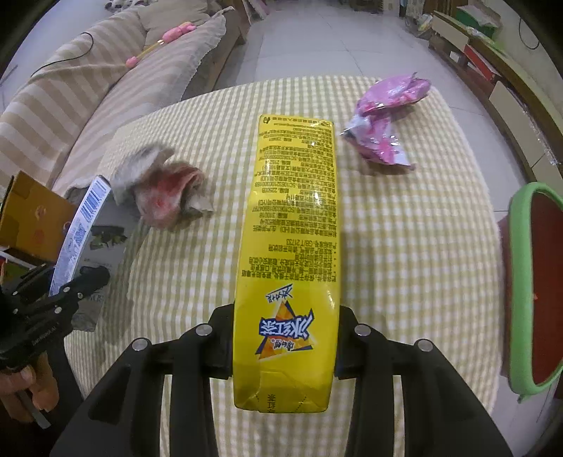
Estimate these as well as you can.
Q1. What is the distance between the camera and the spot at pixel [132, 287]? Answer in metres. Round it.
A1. That's 0.17m.

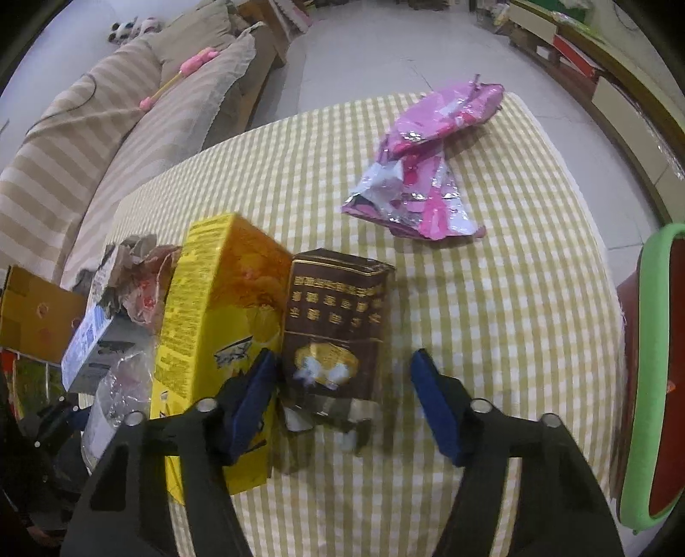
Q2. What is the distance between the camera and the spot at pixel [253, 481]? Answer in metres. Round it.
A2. That's 0.10m.

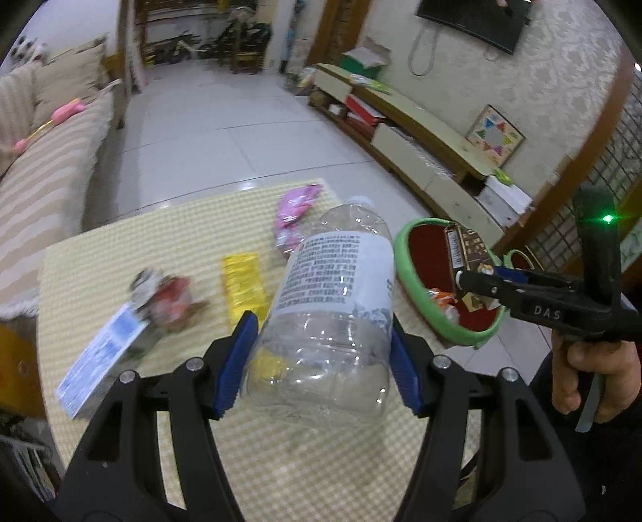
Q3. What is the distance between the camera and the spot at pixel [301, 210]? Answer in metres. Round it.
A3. That's 0.35m.

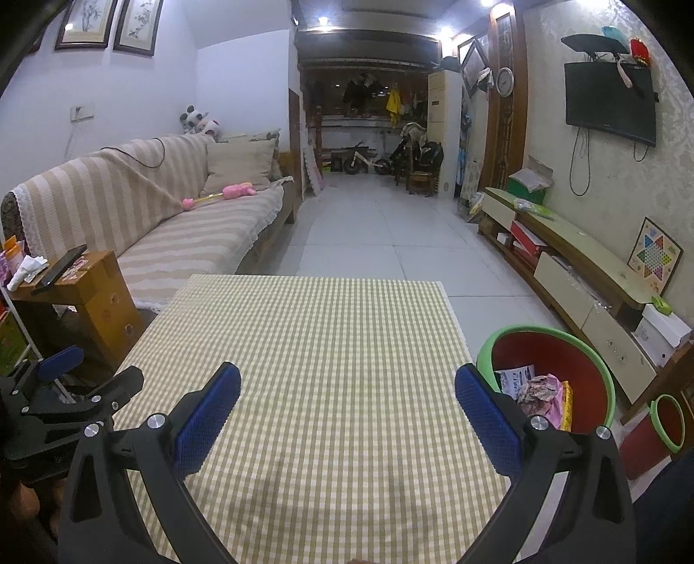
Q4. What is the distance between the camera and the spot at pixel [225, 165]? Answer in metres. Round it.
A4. That's 1.48m.

